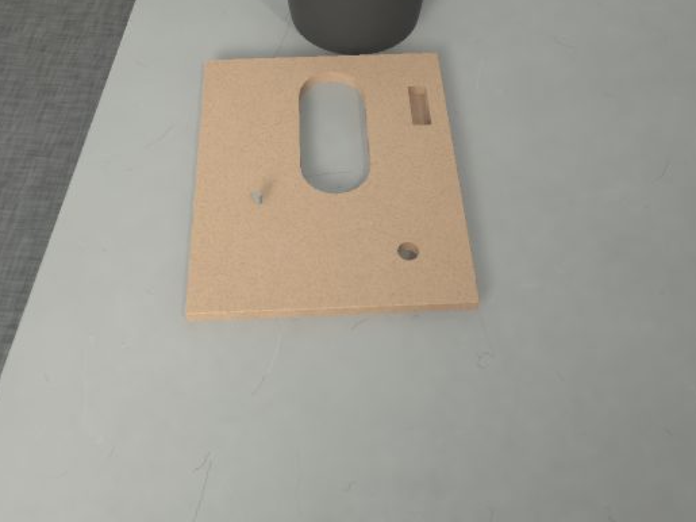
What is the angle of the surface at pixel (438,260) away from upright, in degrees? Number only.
90
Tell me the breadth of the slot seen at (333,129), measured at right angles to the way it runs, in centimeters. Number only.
4
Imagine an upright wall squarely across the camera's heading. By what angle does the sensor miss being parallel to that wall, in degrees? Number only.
60
